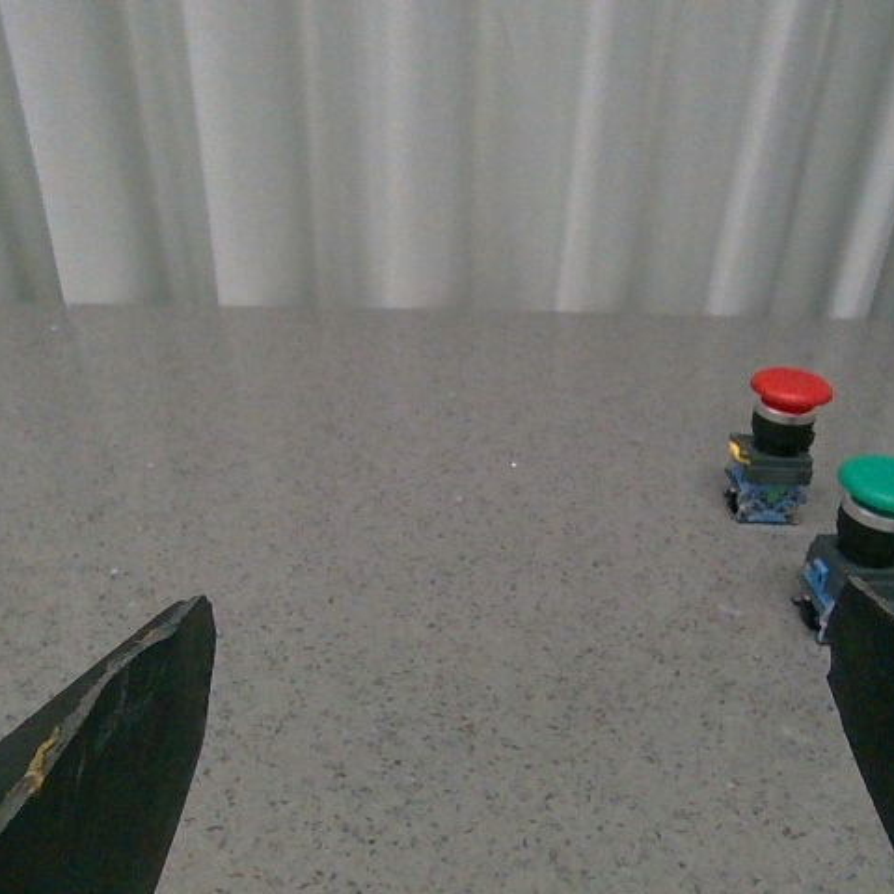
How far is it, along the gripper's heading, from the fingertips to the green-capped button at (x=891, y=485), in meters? About 0.163 m, forward only.
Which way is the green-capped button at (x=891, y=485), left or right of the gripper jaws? Should be right.
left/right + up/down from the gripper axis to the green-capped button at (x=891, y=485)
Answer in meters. Go 0.165 m to the right and 0.082 m down.
